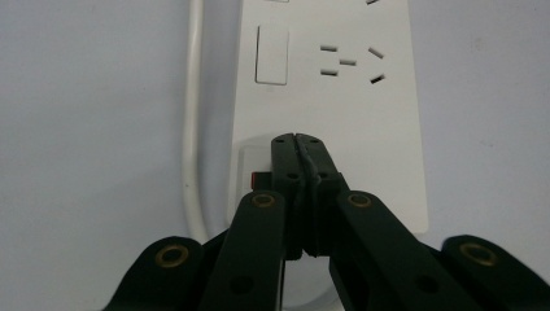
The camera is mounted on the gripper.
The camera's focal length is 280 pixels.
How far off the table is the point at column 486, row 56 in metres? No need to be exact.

0.00

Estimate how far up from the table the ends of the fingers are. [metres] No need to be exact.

0.03

